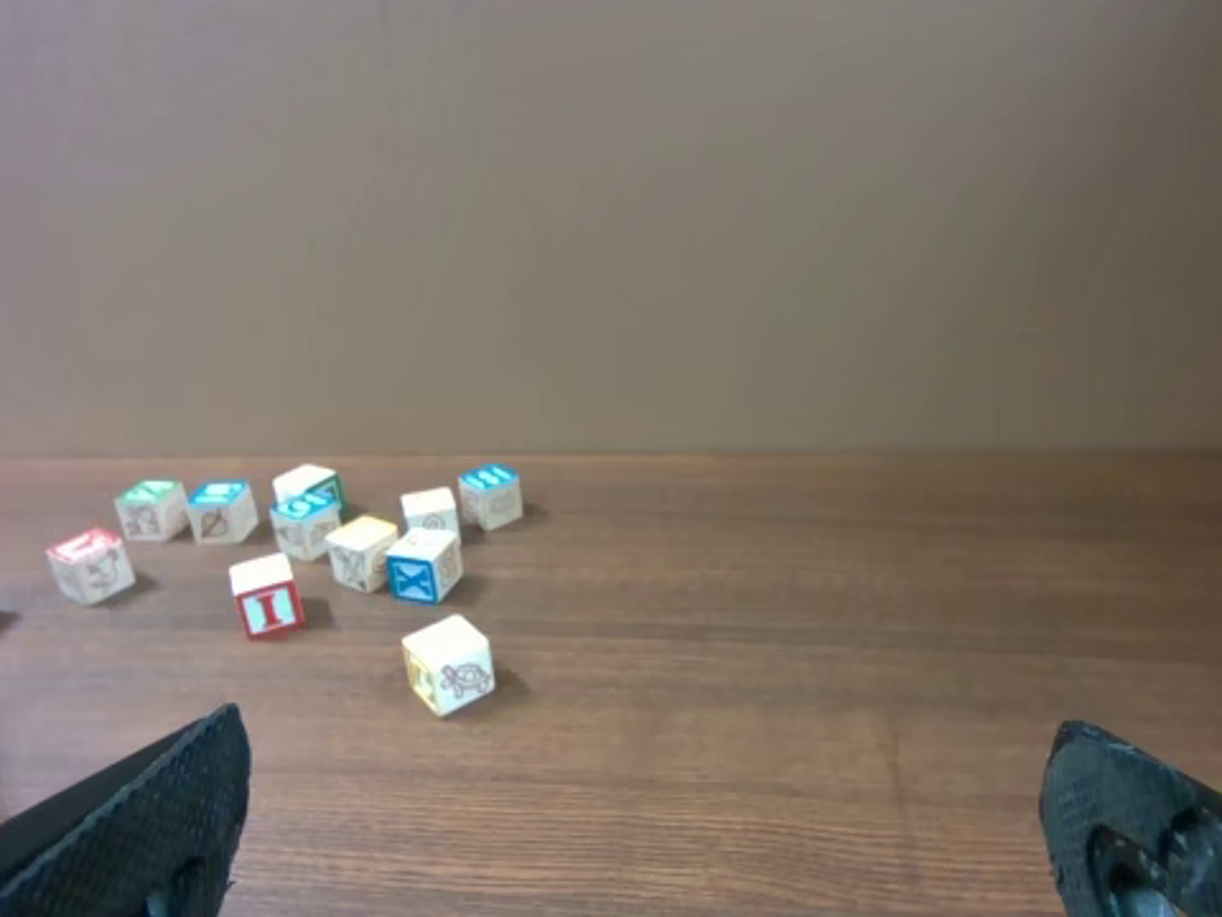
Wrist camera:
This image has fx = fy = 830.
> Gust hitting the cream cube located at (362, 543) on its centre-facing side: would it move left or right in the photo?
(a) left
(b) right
a
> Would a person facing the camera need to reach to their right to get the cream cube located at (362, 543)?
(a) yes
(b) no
a
